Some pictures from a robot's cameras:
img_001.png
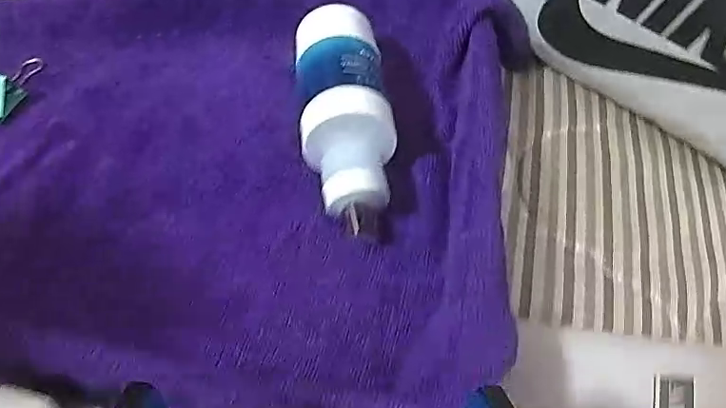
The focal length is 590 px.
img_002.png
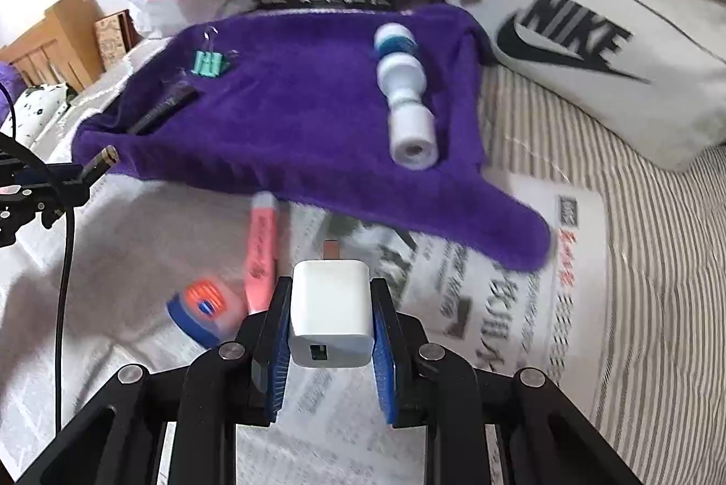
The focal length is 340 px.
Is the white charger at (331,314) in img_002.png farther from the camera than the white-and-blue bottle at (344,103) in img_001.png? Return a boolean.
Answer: false
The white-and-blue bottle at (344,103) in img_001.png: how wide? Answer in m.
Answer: 0.035
